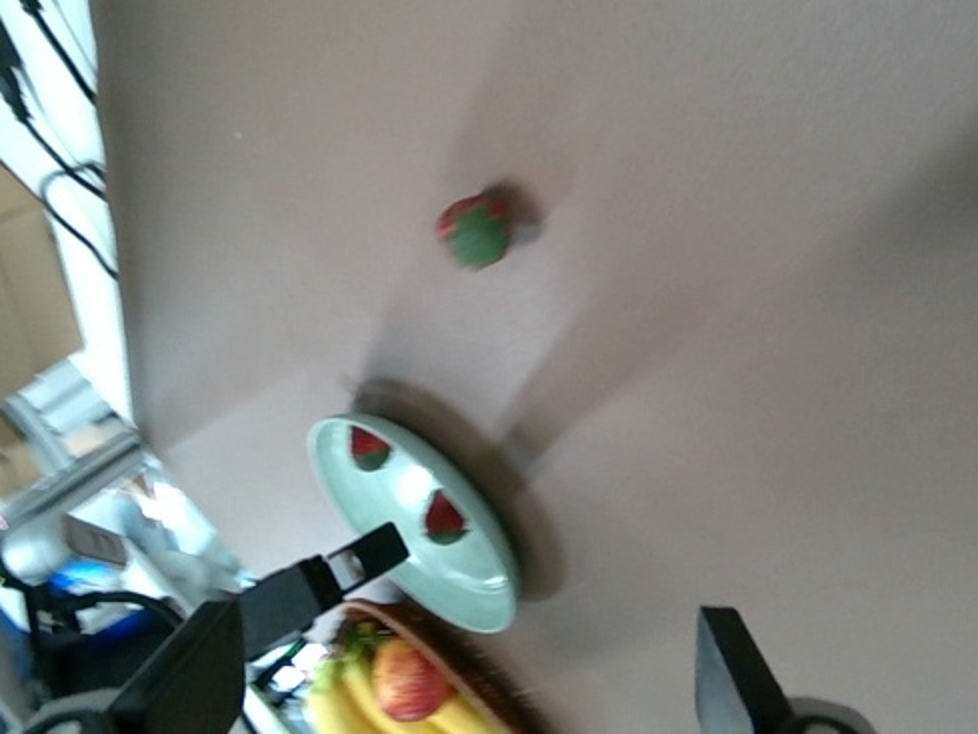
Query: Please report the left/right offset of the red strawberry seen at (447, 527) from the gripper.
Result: left 1.6 inches
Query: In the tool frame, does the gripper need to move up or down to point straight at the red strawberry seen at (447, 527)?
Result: down
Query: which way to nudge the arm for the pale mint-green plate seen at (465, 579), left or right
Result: left
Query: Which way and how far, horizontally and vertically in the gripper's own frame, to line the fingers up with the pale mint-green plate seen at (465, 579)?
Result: left 1.3 inches, then down 6.3 inches
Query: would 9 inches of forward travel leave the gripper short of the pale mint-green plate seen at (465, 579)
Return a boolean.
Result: true
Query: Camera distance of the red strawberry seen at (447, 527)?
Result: approximately 20.2 inches
